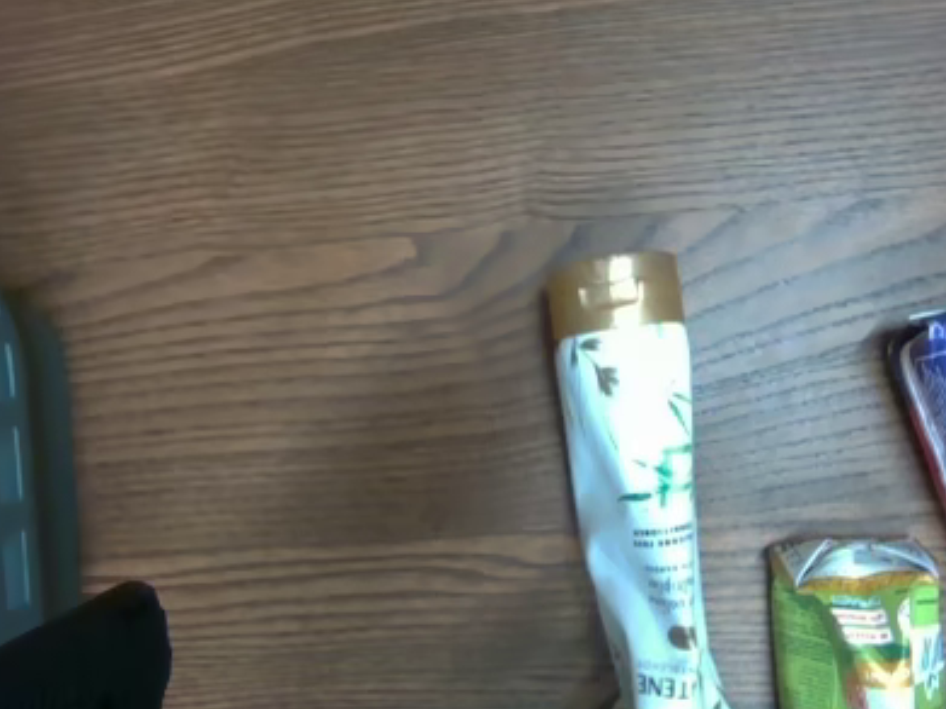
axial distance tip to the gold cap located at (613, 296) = 17.7 cm
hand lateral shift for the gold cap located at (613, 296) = 1.7 cm to the right
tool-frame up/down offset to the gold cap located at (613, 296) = 2.9 cm down
